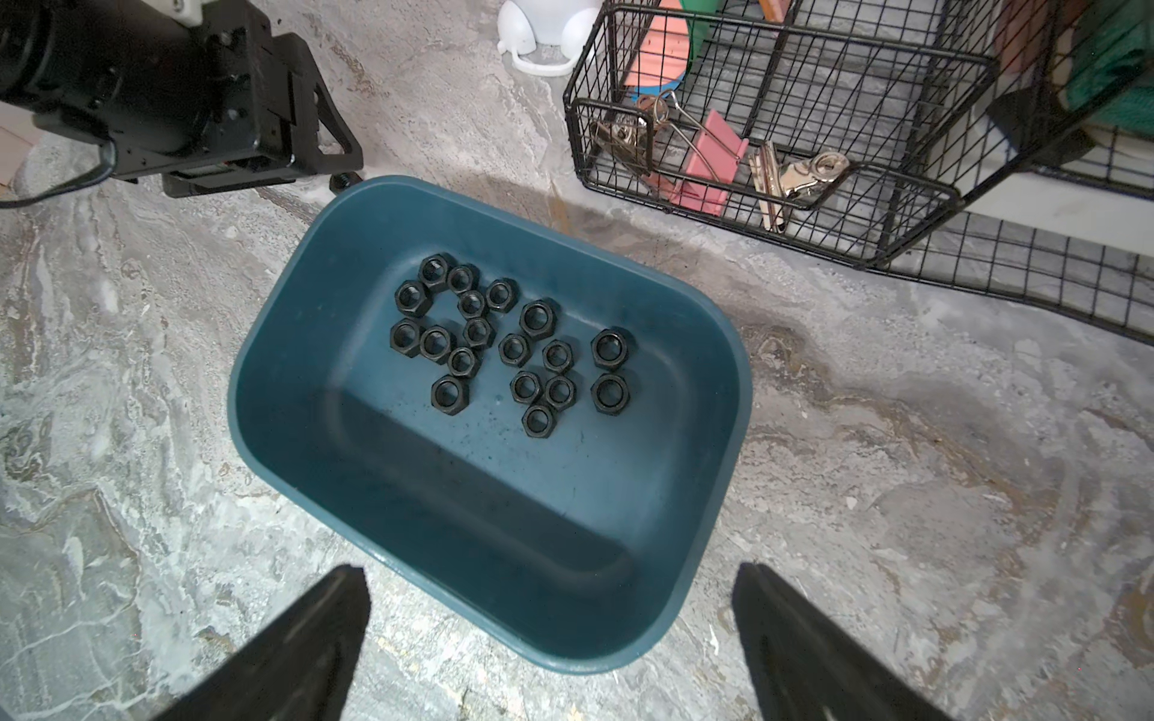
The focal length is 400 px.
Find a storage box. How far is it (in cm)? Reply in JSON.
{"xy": [280, 386], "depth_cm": 23.7}
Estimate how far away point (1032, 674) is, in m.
0.19
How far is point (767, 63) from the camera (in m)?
0.28
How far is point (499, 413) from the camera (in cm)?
25.1
